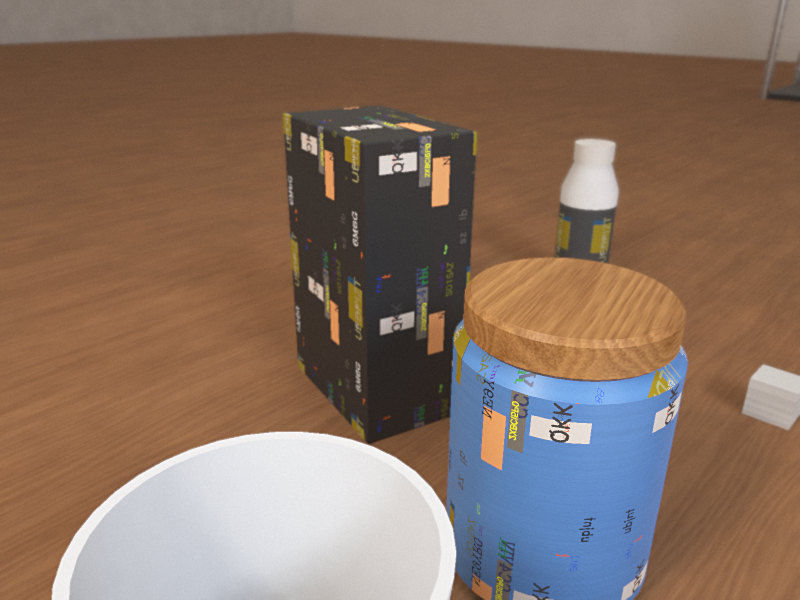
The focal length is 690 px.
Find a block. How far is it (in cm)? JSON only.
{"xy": [773, 397], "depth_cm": 37.9}
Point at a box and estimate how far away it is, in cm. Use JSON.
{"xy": [379, 259], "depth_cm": 32.4}
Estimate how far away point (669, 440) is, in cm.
23.9
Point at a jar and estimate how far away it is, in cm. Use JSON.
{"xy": [561, 427], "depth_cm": 22.0}
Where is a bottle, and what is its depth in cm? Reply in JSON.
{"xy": [588, 203], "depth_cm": 52.4}
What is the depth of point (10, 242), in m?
0.65
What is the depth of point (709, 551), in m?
0.29
